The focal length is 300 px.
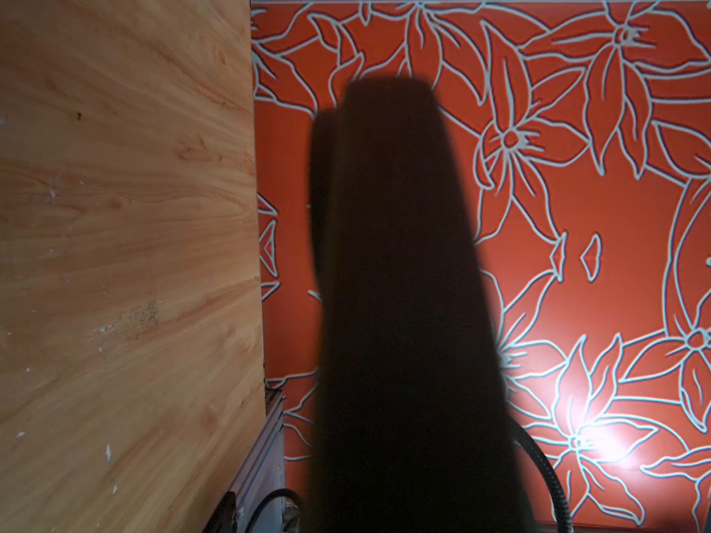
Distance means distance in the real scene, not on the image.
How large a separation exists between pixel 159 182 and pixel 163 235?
0.159 feet

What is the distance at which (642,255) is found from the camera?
528 mm

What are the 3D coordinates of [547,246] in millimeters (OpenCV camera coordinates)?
(370, -36, 548)

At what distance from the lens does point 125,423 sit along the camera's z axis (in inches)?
11.06

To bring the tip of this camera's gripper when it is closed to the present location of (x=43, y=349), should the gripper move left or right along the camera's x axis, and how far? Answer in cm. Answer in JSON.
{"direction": "left", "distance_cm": 21.1}

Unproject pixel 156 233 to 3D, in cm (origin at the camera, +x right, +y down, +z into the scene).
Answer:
(-19.2, -3.0, 30.6)

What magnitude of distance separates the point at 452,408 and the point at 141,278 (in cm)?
31.3

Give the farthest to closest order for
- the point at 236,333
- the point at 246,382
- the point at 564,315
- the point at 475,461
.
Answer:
the point at 564,315
the point at 246,382
the point at 236,333
the point at 475,461

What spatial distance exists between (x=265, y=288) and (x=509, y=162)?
1.743 feet

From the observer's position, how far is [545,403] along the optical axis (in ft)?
1.976

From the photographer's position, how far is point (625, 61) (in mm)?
483

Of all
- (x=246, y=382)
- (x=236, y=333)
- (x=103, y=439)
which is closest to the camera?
(x=103, y=439)

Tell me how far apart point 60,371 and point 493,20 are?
27.83 inches

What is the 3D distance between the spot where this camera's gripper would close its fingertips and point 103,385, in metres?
0.266

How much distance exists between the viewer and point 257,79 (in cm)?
56.6

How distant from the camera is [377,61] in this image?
0.534 metres

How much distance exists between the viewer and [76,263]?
234 mm

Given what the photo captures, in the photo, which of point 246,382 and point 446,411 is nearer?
point 446,411

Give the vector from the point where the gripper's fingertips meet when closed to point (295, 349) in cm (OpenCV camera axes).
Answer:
(-13.0, 11.7, 55.8)

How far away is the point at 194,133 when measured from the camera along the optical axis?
354 millimetres

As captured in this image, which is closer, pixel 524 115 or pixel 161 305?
pixel 161 305

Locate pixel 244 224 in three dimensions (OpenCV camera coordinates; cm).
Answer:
(-16.9, -6.1, 47.5)

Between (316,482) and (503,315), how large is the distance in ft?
1.948

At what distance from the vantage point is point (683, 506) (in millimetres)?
606

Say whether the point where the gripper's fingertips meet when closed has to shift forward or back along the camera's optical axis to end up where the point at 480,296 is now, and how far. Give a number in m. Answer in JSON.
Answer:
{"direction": "back", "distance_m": 0.021}

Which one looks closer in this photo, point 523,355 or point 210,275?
point 210,275

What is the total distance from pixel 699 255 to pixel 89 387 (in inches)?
35.41
